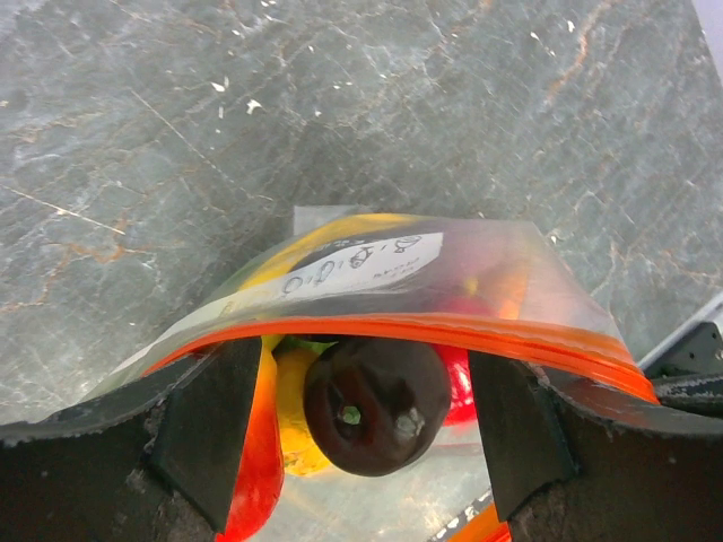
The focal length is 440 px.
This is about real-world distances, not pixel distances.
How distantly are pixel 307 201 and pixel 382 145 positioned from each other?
2.97 inches

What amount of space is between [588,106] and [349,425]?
0.396m

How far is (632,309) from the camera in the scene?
0.427 meters

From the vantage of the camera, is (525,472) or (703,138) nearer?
(525,472)

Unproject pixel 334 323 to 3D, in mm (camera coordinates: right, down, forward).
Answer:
(-8, 13, 107)

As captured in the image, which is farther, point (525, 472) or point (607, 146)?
point (607, 146)

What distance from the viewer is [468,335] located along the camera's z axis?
3.98 inches

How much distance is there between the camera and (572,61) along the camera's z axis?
0.413 metres

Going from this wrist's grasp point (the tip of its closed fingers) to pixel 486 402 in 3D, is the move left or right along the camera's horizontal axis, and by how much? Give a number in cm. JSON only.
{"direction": "right", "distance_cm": 3.6}

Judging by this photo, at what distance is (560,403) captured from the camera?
3.12 inches

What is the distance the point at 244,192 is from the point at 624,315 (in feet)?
1.204

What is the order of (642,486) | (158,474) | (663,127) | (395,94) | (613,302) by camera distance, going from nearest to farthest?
(642,486) → (158,474) → (395,94) → (613,302) → (663,127)

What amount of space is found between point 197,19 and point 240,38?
0.029 metres

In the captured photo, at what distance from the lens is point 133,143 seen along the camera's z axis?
0.916 feet

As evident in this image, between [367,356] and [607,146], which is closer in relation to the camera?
[367,356]

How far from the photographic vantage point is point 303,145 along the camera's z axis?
0.318 metres

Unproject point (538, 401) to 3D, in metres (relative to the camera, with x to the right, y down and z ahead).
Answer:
(0.034, 0.026, 0.087)

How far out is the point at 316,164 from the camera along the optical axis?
0.321 meters

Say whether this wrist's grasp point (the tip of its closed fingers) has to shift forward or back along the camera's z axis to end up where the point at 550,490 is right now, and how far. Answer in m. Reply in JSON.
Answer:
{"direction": "back", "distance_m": 0.067}

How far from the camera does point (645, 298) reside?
17.12 inches

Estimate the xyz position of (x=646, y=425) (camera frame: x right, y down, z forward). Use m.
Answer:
(0.040, 0.022, 0.062)

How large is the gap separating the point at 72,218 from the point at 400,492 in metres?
0.295

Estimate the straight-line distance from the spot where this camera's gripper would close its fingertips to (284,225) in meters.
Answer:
0.179

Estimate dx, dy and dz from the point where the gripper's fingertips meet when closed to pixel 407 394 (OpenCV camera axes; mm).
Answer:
(17, 26, 12)

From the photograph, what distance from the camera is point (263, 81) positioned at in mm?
310

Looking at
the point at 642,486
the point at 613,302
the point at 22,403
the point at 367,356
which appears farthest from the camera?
the point at 613,302

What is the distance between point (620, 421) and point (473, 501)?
0.340 meters
